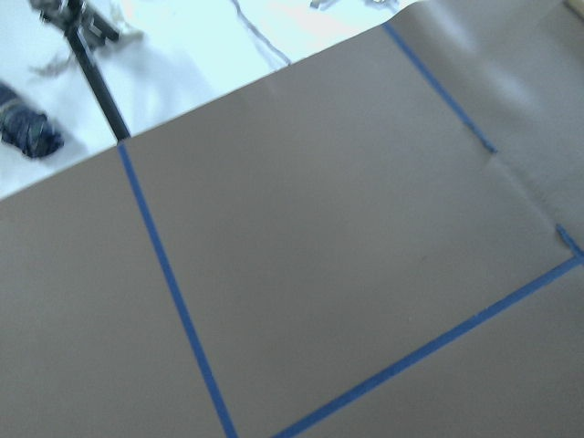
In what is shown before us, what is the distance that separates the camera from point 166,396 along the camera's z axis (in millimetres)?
412

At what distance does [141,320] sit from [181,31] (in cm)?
57.1

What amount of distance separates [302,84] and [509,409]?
0.425 m

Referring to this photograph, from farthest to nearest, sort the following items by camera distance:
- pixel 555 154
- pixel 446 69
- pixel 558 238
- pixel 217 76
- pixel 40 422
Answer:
1. pixel 217 76
2. pixel 446 69
3. pixel 555 154
4. pixel 558 238
5. pixel 40 422

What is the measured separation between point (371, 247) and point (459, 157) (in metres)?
0.153

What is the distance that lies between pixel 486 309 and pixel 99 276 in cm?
40.7

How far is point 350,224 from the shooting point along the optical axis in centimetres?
46.8

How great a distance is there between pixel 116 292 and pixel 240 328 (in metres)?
0.141

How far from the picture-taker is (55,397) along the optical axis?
41.8cm

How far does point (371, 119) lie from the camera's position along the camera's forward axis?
51.8cm

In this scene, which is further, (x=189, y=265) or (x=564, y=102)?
(x=564, y=102)

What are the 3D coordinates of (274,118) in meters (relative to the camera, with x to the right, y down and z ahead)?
(-0.023, -0.128, 0.527)

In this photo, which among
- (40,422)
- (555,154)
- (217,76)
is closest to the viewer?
(40,422)

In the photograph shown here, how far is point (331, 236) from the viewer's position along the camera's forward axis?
1.523 feet

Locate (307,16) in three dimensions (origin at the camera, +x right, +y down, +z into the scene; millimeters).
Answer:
(28, -376, 779)

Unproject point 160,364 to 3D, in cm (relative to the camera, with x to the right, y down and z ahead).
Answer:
(-13.2, 14.3, 42.4)

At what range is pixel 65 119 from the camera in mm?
714

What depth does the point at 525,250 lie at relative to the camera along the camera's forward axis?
0.446 metres

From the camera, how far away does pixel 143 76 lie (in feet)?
2.464

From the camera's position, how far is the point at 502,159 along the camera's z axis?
48.8 cm

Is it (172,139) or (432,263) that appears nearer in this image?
(432,263)

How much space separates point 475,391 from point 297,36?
0.634m

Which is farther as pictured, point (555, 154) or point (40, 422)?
point (555, 154)
